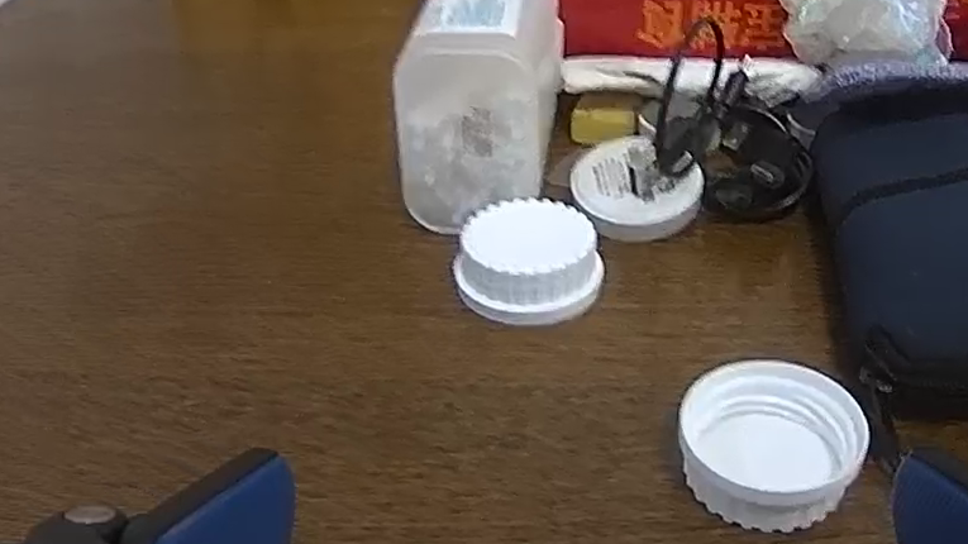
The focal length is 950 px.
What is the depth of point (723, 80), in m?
0.320
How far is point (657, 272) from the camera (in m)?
0.274
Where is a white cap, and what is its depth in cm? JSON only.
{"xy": [528, 266], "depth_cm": 24.9}
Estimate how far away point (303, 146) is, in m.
0.335
